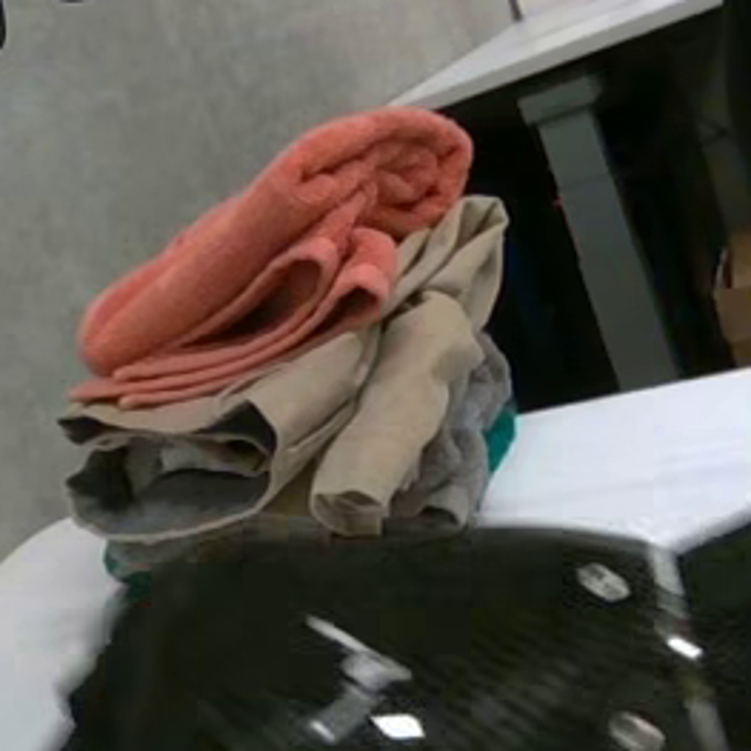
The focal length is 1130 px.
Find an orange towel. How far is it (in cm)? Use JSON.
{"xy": [284, 266], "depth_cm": 53.8}
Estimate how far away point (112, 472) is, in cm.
62.1
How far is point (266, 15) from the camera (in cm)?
150.8
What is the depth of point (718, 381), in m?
0.67
